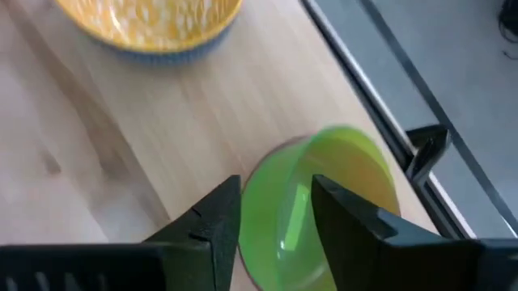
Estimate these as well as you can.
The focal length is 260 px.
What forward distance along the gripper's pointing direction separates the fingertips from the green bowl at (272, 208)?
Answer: 34 millimetres
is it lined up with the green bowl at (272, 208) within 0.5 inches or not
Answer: nope
